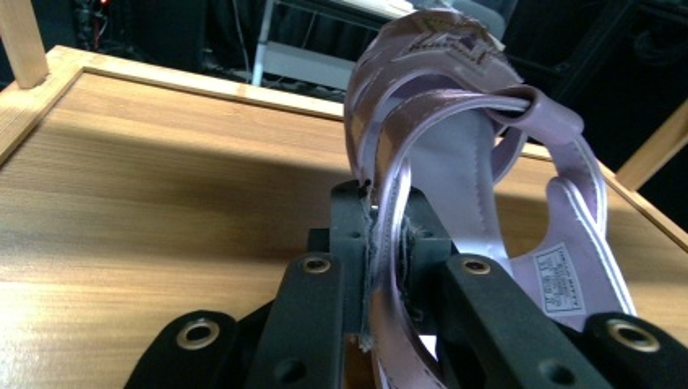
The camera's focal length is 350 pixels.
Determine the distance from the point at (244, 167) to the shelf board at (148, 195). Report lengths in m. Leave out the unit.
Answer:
0.05
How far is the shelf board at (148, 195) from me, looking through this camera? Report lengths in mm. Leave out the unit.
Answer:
152
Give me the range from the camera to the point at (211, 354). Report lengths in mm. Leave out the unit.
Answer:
53
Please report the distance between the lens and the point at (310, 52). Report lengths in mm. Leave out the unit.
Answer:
1728
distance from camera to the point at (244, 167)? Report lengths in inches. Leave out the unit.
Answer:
7
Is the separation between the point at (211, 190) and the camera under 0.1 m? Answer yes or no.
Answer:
No
